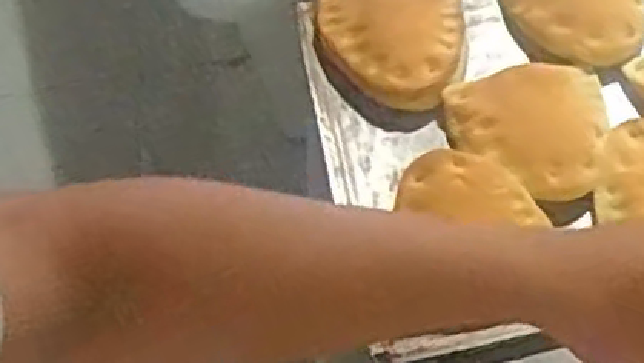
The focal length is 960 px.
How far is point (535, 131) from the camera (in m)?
0.69
